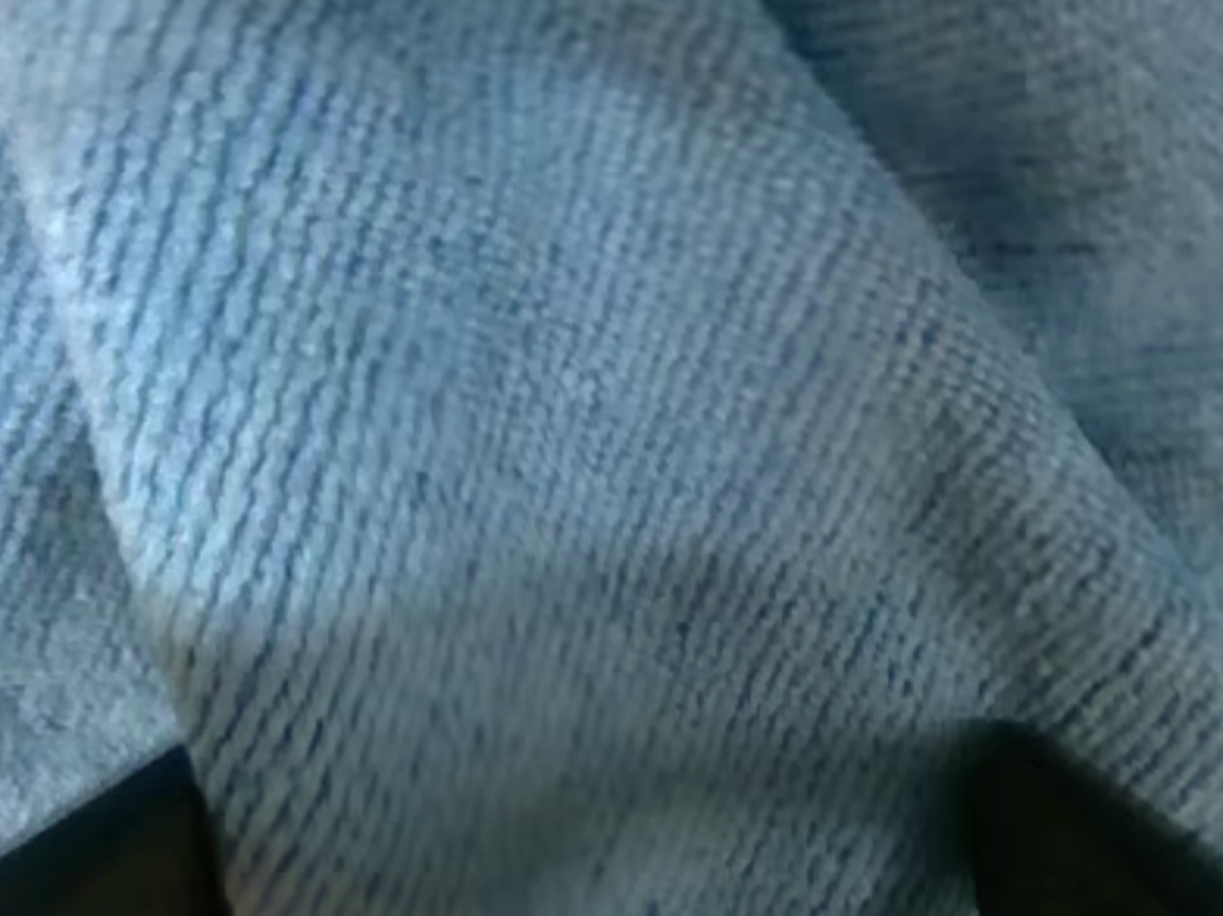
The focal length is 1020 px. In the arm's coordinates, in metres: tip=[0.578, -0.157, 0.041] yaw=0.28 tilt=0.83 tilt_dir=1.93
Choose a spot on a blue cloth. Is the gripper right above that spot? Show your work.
Blue cloth: pixel (580, 345)
Going straight down, the gripper lands at: (614, 802)
Offset right in the picture ≈ 0.000 m
Offset up in the picture ≈ 0.033 m
Picture right, in the arm's axes = (cos(yaw), sin(yaw)) = (cos(0.28), sin(0.28)) = (0.961, 0.276)
Picture up, in the arm's axes = (-sin(yaw), cos(yaw)) = (-0.276, 0.961)
Move = offset right · picture right + offset up · picture up = 0.000 · (0.961, 0.276) + 0.033 · (-0.276, 0.961) = (-0.009, 0.032) m
New position = tip + move = (0.578, -0.157) + (-0.009, 0.032) = (0.569, -0.125) m
Length of the move = √((-0.009)² + 0.032²) = 0.033 m
Lined up (within 0.02 m)? 0.033 ≥ 0.02, so no
